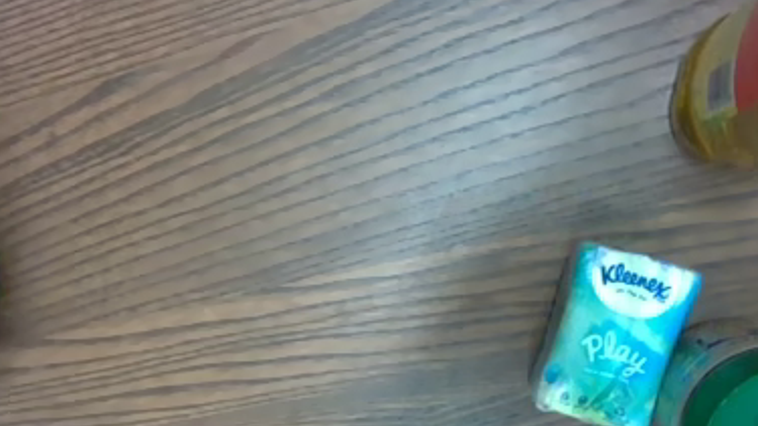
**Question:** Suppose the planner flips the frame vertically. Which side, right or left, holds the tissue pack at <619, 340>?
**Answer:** right

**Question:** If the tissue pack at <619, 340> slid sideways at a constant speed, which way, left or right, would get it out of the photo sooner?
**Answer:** right

